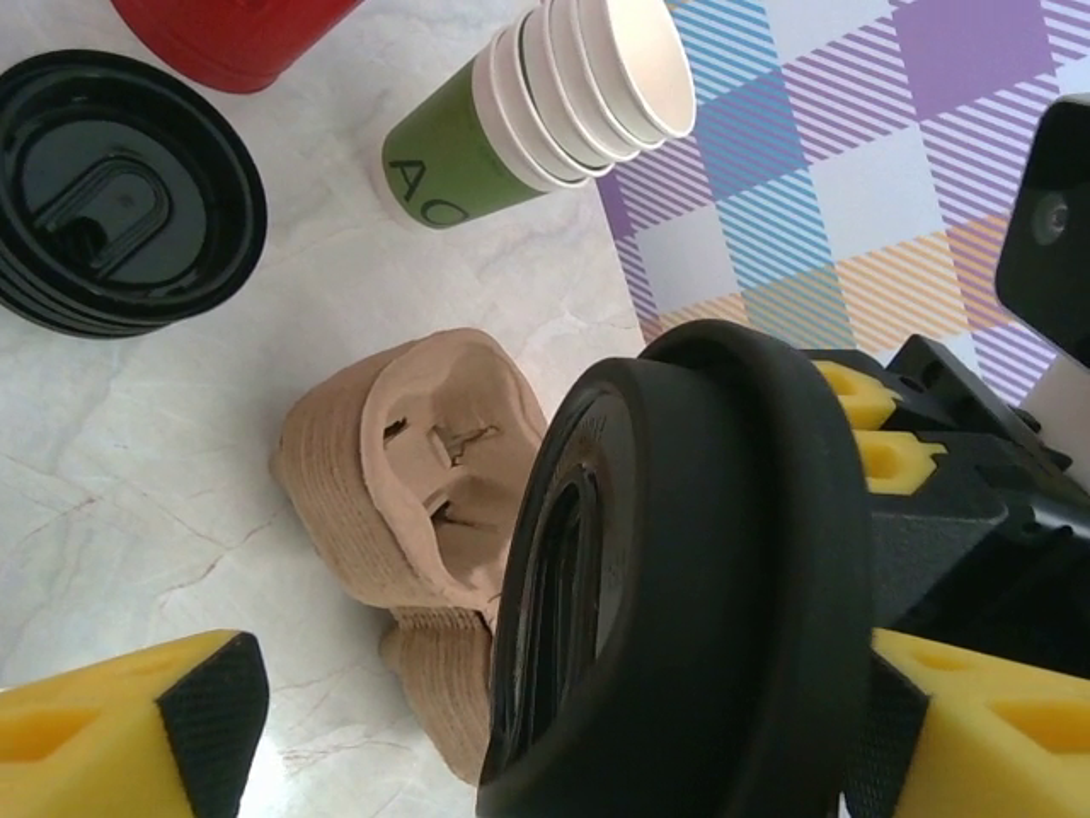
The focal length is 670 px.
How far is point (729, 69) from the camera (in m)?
0.60
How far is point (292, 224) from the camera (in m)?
0.34
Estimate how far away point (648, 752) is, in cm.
6.9
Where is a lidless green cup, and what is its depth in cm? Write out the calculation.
Location: (455, 162)
Edges: (427, 99), (490, 214)
Size in the image = sqrt((490 - 427)**2 + (214 - 99)**2) = 131 px
Physical size ~ 6.8 cm
Depth = focal length * physical size / size in the image = 670 * 6.8 / 131 = 34.8 cm
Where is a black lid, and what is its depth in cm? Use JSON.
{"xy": [133, 220], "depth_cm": 23.8}
